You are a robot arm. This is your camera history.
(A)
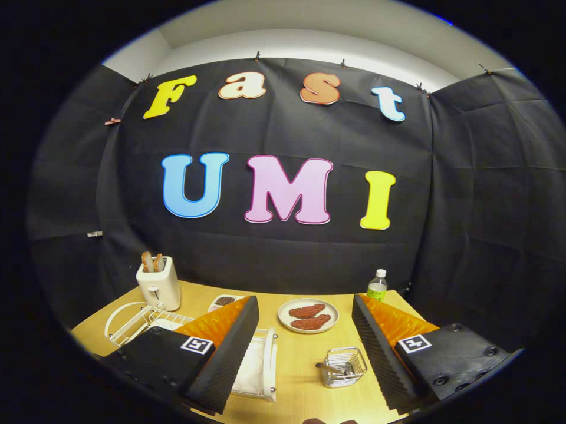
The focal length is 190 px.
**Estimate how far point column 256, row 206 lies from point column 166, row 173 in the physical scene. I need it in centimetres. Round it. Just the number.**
45

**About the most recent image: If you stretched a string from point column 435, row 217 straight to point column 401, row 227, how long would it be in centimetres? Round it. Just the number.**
23

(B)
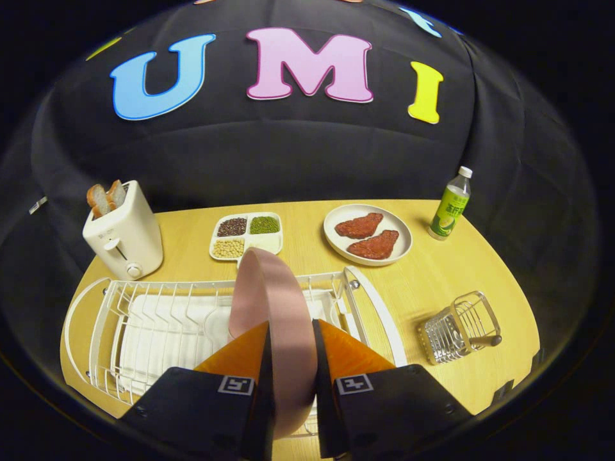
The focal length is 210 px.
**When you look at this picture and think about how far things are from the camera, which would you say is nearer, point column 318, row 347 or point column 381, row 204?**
point column 318, row 347

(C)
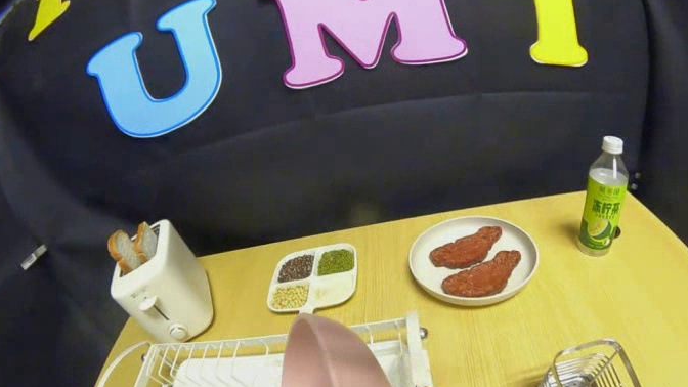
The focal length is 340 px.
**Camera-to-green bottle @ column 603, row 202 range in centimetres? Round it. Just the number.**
38

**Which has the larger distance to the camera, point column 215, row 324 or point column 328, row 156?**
point column 328, row 156

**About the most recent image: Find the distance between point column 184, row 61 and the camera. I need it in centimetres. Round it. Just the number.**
55

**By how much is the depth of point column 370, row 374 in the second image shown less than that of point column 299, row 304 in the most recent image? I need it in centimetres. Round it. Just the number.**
41

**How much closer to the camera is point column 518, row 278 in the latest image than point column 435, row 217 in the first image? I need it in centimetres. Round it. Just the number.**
37

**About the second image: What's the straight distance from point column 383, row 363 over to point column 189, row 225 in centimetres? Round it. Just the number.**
52

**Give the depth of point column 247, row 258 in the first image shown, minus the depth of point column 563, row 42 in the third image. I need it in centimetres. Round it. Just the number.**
23

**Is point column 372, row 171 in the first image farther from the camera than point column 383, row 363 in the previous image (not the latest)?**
Yes.

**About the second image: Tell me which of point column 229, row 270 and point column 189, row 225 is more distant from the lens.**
point column 189, row 225

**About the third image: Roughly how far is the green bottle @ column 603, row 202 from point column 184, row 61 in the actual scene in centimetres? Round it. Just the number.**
76

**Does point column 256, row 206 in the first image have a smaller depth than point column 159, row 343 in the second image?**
No.

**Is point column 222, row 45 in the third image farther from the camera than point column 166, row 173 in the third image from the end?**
No.

